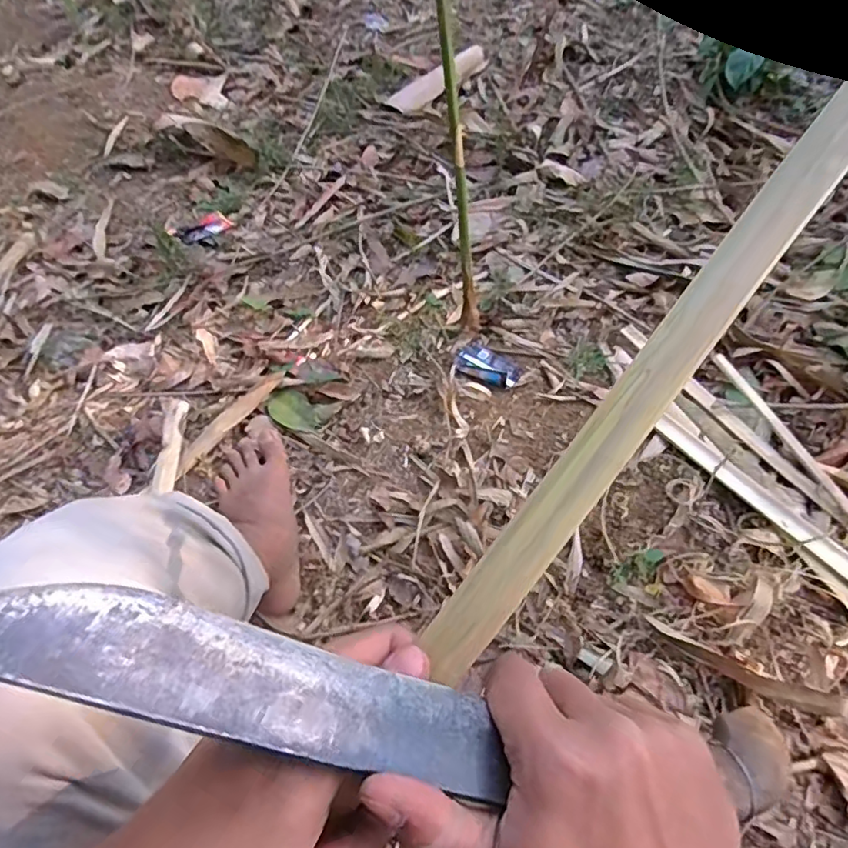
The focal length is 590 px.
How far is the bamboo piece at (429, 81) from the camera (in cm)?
150.8
